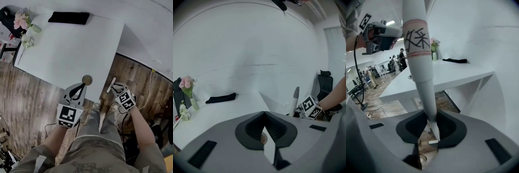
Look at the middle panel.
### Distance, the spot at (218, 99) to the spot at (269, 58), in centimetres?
Looks like 73.0 cm.

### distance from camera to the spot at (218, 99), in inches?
Estimated at 18.7 in.

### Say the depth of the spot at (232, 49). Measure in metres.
It's about 0.429 m away.

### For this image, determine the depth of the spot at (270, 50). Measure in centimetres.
The camera is 51.7 cm from the spot at (270, 50).

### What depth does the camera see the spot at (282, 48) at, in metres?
Somewhere near 0.530 m.

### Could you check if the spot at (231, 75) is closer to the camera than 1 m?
yes

